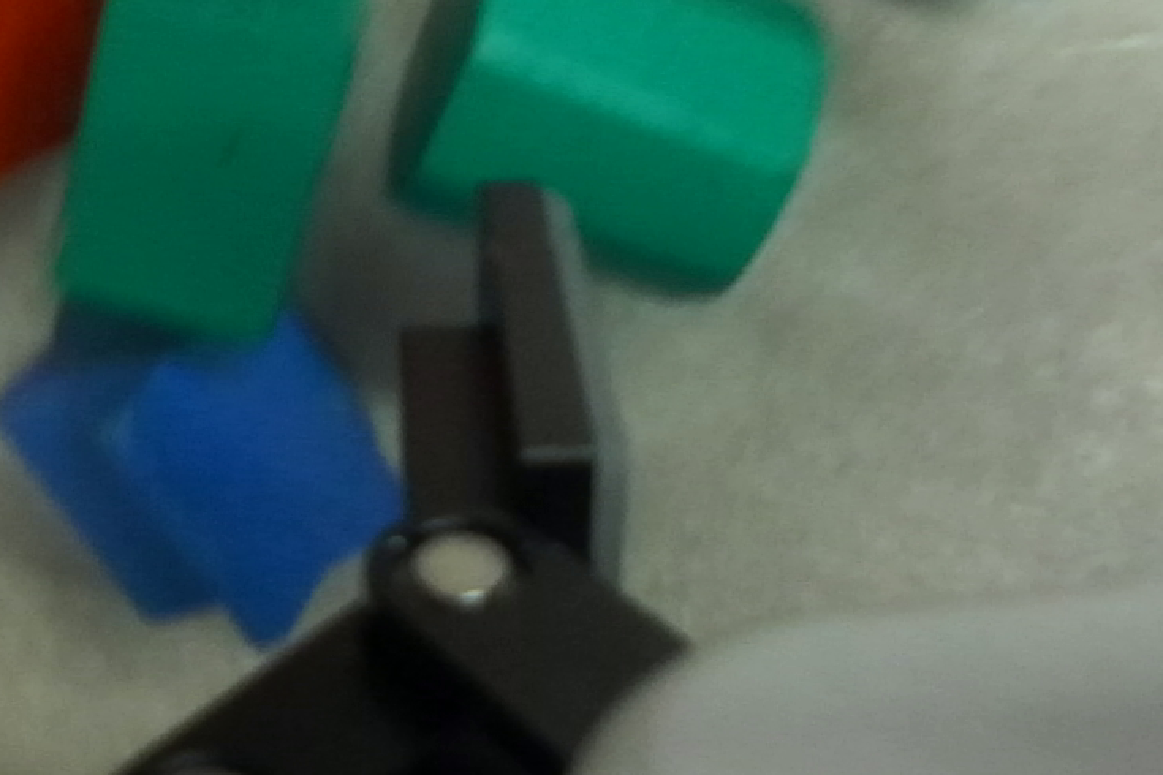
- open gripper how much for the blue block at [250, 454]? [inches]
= 1.2
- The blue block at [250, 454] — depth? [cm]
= 21.6
